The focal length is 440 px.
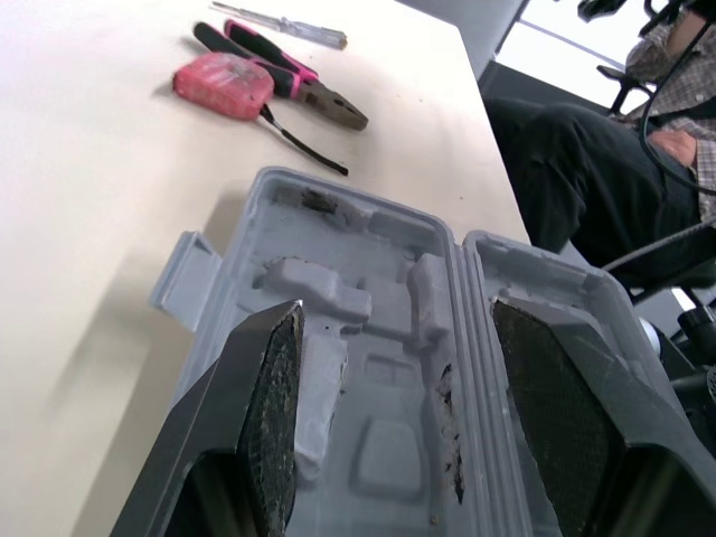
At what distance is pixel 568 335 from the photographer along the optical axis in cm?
7.4

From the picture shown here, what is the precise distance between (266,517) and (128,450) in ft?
0.327

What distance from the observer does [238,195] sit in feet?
0.781

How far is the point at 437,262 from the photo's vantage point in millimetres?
236

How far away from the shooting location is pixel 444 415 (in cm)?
18.1

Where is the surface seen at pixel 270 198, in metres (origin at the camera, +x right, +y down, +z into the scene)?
(-0.048, -0.040, 0.237)

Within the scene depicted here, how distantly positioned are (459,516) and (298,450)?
0.205 ft

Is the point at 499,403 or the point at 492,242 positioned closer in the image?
the point at 499,403

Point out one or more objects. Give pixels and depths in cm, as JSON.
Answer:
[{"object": "seated person", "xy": [593, 157], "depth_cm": 77.3}]

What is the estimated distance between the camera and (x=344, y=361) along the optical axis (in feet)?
0.602

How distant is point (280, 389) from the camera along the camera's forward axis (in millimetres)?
74

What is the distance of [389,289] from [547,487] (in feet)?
0.497

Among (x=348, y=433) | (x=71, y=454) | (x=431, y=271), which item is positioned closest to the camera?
(x=71, y=454)

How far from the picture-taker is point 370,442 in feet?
0.542

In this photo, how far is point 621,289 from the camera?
0.280 metres

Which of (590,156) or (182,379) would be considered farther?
(590,156)

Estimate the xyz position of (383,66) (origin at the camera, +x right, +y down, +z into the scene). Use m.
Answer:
(0.025, -0.206, 0.432)

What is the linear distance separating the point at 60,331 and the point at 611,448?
0.173 m
